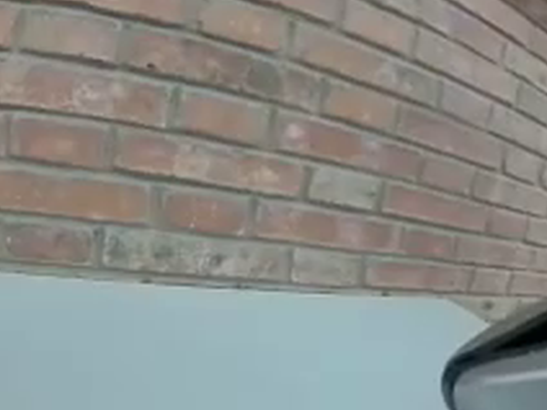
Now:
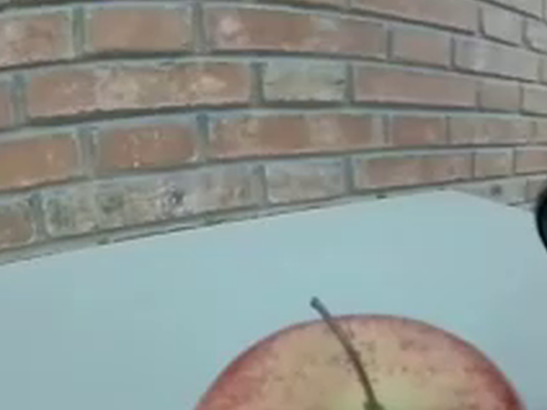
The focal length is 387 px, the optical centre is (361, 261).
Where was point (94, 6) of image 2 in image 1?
[190, 89]
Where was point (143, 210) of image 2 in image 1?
[187, 263]
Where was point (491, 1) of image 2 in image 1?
[517, 144]
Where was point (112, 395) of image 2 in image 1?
out of view
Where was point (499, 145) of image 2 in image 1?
[498, 267]
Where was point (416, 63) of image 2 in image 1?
[440, 189]
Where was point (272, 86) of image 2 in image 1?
[317, 188]
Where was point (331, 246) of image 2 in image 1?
[334, 334]
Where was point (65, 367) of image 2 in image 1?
[113, 388]
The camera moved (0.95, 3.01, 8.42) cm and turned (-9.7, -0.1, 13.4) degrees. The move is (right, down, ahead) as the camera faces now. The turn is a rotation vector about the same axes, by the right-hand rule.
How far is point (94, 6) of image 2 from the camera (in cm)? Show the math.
Match in image 1: (190, 89)
Lens distortion: too large to triangulate
Depth by eye ≈ 28.9 cm
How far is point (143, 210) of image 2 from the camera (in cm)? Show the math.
Match in image 1: (187, 263)
Lens distortion: too large to triangulate
Depth by eye ≈ 38.3 cm
